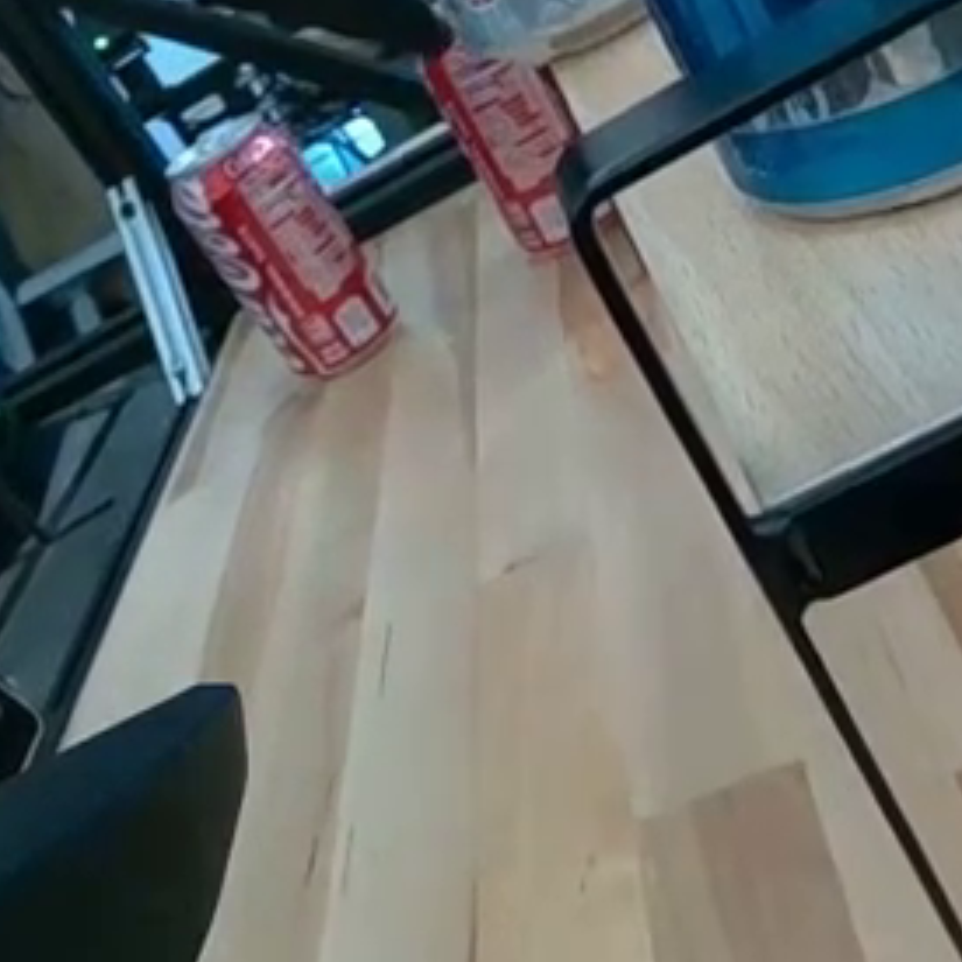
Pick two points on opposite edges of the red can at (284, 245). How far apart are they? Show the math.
Physical size ≈ 6.2 cm
Edges: (228, 281), (338, 212)
Size in the image = sqrt((338 - 228)^2 + (281 - 212)^2) = 130 px
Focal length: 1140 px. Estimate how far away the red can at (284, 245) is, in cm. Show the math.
Distance from the camera = focal length * physical size / size in the image = 1140 * 6.2 / 130 = 54.4 cm
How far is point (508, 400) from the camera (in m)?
0.445
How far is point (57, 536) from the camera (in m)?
0.582
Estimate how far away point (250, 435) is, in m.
0.540
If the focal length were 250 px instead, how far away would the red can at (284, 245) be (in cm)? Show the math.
Distance from the camera = focal length * physical size / size in the image = 250 * 6.2 / 130 = 11.9 cm
